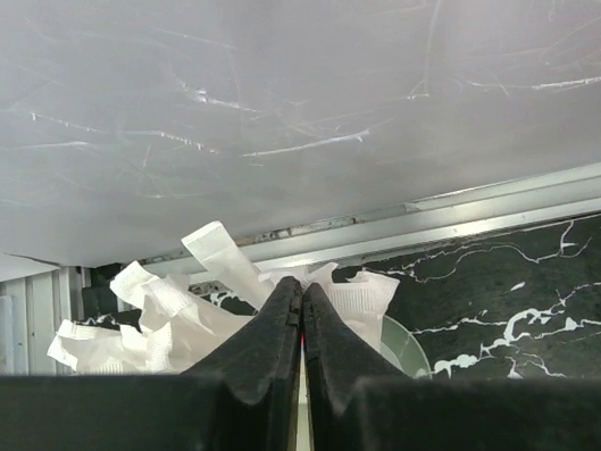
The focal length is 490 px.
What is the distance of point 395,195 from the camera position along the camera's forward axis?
0.349m

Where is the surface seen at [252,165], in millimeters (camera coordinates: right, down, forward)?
(-23, -29, 243)

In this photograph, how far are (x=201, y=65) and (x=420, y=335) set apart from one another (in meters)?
0.252

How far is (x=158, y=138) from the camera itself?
0.637ft

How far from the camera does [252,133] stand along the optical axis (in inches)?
8.06

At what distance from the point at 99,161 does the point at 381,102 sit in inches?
4.72

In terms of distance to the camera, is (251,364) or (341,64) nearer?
(251,364)

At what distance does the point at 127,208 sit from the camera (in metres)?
0.281

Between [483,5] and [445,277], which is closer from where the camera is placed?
[483,5]

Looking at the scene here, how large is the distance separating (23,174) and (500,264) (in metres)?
0.285

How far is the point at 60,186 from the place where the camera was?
231 millimetres

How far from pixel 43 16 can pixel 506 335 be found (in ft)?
1.012

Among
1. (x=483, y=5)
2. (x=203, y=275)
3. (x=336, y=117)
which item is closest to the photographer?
(x=483, y=5)

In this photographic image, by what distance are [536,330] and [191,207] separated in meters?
0.235

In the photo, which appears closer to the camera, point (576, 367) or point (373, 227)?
point (576, 367)

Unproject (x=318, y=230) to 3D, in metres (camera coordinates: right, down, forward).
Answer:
(0.015, 0.004, 0.396)

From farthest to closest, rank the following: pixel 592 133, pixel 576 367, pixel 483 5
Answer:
pixel 576 367, pixel 592 133, pixel 483 5

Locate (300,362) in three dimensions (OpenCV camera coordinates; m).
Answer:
(0.000, 0.027, 0.096)

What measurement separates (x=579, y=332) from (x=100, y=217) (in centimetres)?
30.6

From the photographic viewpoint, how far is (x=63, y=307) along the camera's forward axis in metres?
0.428

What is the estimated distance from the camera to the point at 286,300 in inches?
4.86

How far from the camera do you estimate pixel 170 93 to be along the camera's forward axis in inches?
6.43

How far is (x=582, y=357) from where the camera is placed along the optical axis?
0.306m
